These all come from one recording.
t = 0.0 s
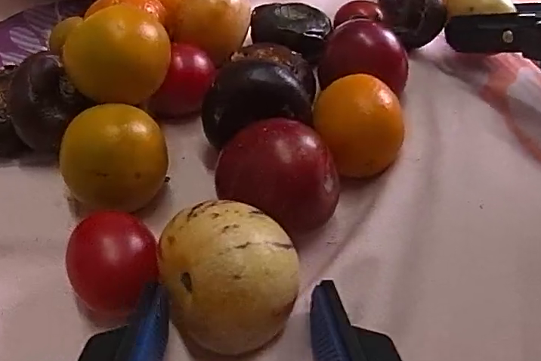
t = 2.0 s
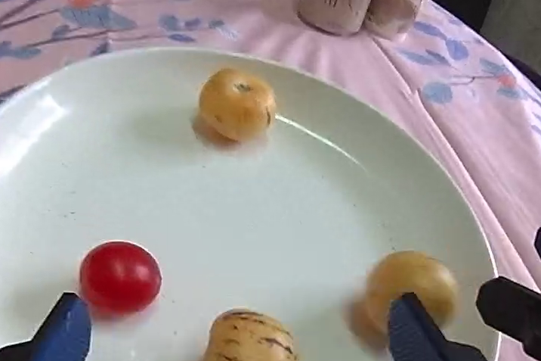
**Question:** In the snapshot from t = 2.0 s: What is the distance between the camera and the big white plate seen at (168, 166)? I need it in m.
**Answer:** Approx. 0.246 meters.

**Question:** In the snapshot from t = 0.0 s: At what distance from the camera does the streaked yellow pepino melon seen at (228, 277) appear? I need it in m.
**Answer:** Approx. 0.107 meters.

